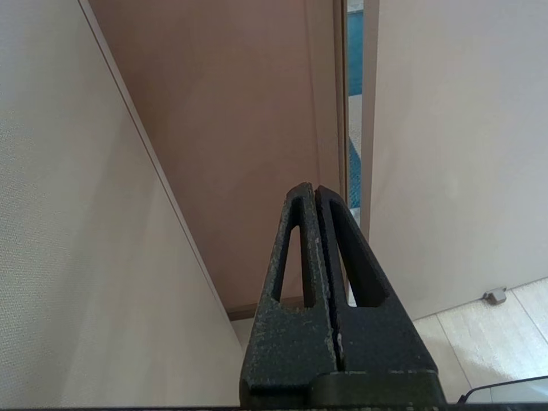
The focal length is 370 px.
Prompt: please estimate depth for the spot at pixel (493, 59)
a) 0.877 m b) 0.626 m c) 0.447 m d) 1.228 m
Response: c

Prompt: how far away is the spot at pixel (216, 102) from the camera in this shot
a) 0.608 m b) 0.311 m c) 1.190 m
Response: a

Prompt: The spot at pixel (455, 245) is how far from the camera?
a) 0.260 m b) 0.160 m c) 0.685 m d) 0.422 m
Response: c

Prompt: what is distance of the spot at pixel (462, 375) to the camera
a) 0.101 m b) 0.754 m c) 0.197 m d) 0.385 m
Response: b

